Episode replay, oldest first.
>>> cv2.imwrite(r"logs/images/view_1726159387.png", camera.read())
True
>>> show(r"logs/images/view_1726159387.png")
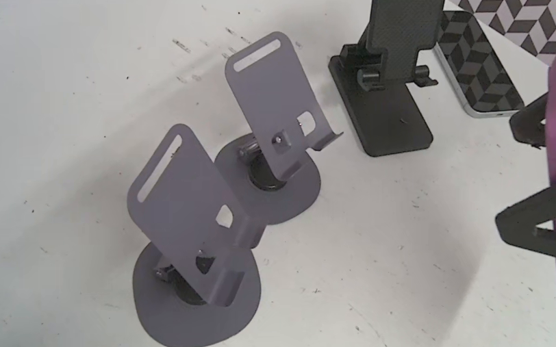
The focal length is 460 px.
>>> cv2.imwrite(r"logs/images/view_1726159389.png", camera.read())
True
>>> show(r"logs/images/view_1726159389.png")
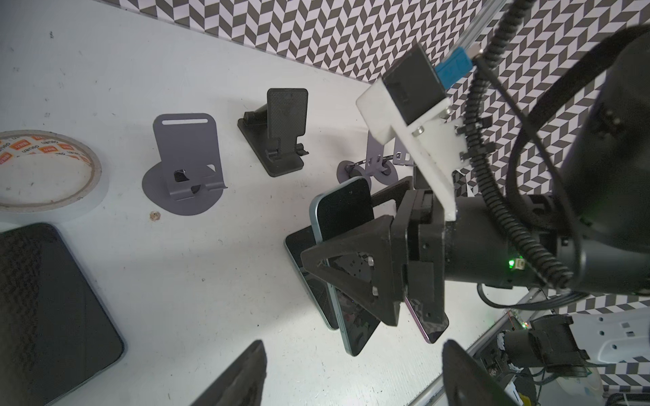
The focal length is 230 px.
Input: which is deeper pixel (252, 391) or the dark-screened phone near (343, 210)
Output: dark-screened phone near (343, 210)
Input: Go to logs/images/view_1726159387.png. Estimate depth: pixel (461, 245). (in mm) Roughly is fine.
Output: 370
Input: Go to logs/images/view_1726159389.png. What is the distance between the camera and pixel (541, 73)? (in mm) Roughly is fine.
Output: 615
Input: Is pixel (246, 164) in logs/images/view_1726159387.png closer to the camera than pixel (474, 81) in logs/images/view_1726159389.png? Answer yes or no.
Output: no
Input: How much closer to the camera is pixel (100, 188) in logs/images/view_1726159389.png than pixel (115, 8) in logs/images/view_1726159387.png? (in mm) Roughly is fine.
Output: 204
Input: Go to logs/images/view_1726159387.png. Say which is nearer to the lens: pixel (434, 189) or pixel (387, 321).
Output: pixel (387, 321)
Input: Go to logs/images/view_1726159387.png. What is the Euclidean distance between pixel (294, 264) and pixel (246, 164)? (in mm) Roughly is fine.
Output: 87
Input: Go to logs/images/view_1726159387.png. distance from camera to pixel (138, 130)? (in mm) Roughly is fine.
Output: 380
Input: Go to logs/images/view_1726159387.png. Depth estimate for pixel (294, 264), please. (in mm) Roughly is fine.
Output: 339
